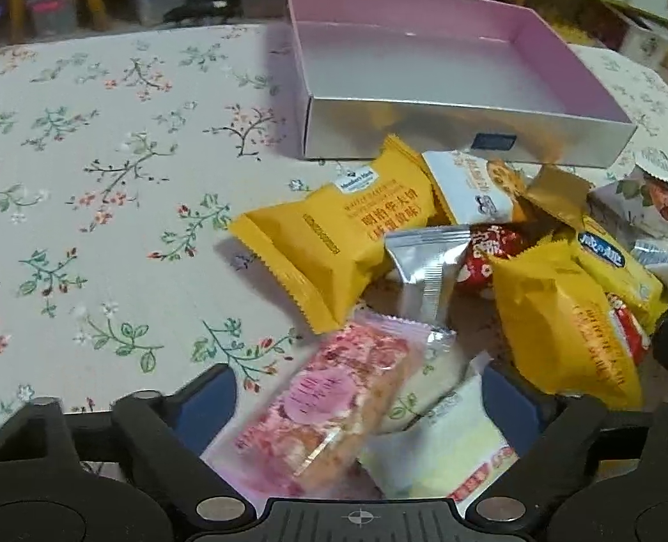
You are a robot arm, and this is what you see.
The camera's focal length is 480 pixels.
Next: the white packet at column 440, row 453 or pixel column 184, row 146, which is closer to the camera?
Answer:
the white packet at column 440, row 453
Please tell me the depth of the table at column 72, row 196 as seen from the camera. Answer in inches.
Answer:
9.7 inches
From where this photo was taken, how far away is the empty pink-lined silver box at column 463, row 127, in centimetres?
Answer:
28.0 centimetres
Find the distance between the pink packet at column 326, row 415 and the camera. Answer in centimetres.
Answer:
16.4 centimetres
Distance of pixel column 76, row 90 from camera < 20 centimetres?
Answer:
no
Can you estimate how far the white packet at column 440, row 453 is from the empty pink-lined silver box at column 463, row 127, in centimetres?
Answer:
19.6 centimetres
